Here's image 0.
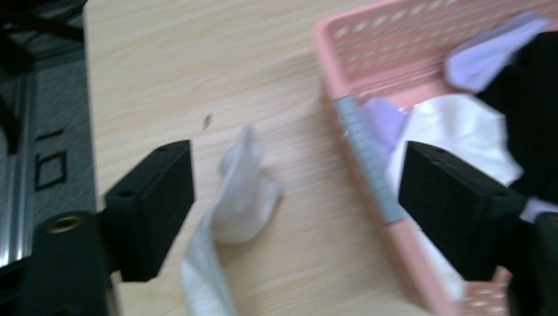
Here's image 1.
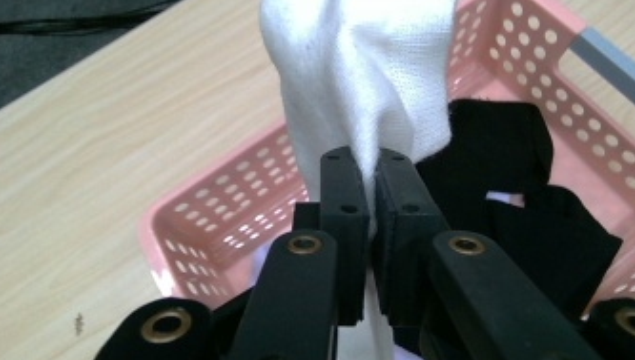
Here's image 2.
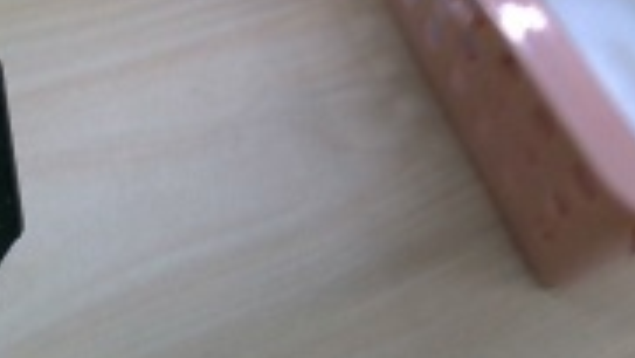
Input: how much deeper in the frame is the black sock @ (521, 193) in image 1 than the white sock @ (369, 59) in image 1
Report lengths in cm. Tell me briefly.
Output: It's 17.3 cm farther away.
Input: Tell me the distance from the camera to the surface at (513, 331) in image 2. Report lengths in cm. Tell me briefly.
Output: Estimated at 20.3 cm.
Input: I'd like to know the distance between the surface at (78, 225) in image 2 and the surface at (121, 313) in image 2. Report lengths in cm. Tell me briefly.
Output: That's roughly 2.7 cm.
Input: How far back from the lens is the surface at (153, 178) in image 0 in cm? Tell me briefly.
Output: About 7.6 cm from the camera.
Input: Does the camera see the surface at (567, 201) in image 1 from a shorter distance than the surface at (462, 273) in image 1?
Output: no
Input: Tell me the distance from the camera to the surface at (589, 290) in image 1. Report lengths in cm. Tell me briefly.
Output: I'd say 25.2 cm.
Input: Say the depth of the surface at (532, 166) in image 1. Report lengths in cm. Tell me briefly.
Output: 29.4 cm, roughly.
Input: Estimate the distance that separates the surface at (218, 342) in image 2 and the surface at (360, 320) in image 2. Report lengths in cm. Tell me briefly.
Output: The distance is about 3.6 cm.
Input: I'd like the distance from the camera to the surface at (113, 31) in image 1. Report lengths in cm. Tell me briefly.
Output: Depth: 122.1 cm.
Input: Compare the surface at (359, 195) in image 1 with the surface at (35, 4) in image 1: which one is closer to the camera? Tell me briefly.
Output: I'd say the surface at (359, 195) in image 1.
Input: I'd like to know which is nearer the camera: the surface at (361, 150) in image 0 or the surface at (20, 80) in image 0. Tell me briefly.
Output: That's the surface at (361, 150) in image 0.
